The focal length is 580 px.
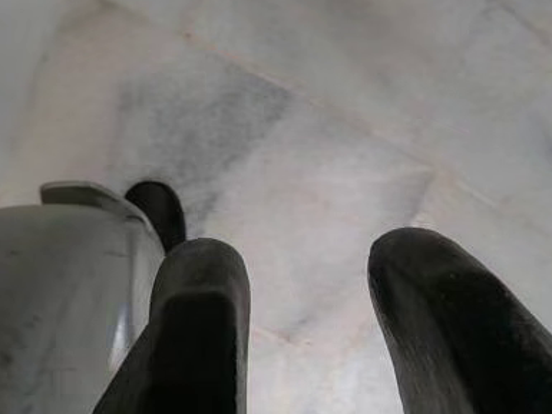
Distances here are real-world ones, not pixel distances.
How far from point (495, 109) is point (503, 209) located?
112mm

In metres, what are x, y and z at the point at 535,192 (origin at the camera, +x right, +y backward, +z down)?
(0.292, -0.668, -0.016)

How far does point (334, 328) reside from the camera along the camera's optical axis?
0.65 metres

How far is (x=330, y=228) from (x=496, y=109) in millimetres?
226

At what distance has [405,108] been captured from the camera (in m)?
0.64

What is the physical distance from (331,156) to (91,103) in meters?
0.26

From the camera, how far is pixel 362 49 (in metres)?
0.63

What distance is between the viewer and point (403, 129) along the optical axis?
0.64 metres

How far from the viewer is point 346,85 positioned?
634 millimetres

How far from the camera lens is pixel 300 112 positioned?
630 millimetres

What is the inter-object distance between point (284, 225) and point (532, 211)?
282 mm

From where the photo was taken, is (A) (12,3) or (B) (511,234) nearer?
(A) (12,3)

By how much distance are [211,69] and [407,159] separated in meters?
0.23

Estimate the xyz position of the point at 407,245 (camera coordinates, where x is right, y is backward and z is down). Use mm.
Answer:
(21, -93, 6)

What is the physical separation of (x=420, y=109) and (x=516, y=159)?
0.12 meters

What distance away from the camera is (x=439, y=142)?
65.0 centimetres

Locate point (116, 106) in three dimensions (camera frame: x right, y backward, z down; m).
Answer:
(-0.169, -0.610, -0.106)

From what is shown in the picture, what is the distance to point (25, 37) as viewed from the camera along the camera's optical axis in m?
0.60

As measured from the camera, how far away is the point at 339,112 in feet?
2.08
